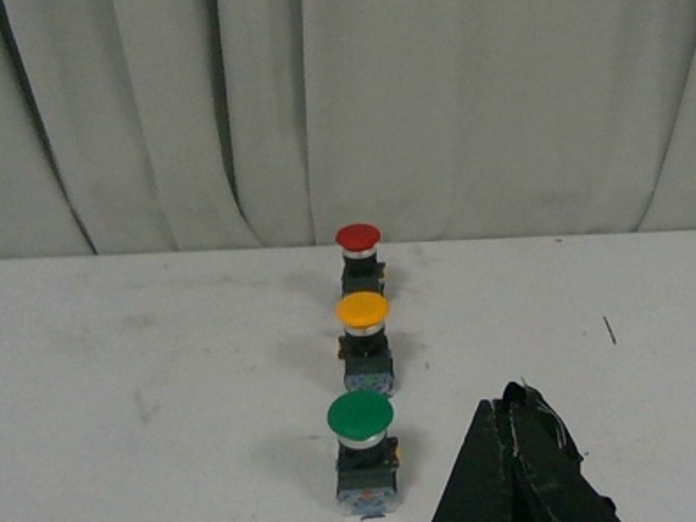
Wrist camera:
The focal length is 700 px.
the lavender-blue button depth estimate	no lavender-blue button visible
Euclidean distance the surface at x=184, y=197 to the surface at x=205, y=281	8 centimeters
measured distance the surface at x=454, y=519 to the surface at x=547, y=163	61 centimeters
